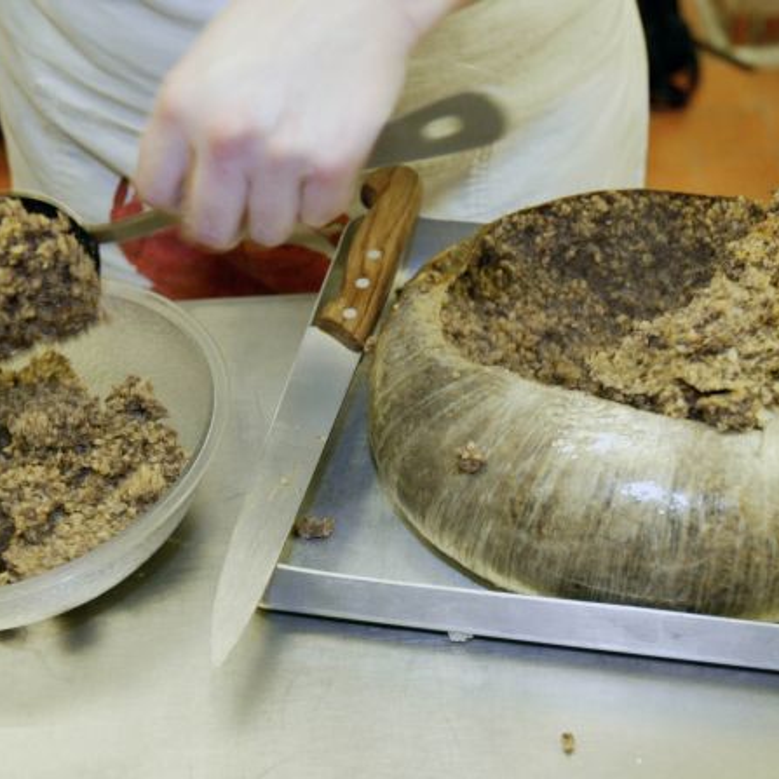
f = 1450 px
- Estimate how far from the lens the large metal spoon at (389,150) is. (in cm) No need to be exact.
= 80
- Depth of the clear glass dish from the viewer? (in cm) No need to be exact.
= 65
